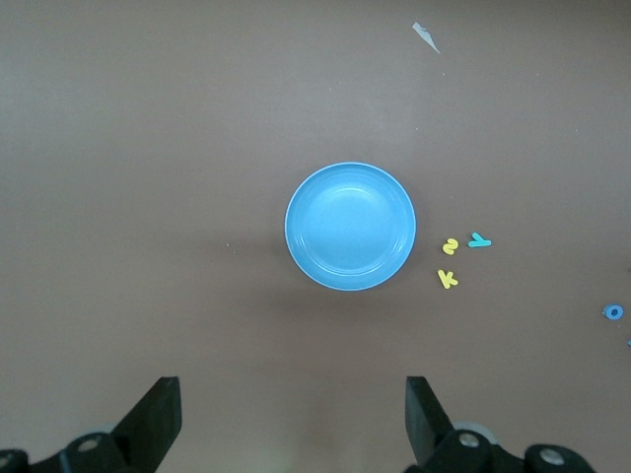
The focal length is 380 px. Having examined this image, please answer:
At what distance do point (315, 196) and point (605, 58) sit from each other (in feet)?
1.51

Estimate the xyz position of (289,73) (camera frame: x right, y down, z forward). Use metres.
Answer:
(-0.043, -0.249, 0.565)

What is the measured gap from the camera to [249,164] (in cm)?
59.2

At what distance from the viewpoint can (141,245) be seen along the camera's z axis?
0.62 metres

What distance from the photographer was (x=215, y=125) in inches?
22.98

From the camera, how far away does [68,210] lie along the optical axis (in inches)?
24.38

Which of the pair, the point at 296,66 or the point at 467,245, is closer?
the point at 296,66

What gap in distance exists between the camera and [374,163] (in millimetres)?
584

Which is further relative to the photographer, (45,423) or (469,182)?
(45,423)

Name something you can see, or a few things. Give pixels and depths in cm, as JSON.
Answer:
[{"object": "blue plate", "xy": [350, 226], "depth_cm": 59.7}]

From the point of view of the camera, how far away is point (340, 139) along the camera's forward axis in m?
0.58

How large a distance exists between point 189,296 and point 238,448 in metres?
0.30

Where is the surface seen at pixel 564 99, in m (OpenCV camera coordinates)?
(0.360, -0.208, 0.554)

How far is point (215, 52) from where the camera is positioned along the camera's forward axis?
1.850 feet

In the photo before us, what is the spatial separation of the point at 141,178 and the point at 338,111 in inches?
12.88

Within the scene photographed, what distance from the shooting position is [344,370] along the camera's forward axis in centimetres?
64.8

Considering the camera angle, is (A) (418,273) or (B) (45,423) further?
(B) (45,423)
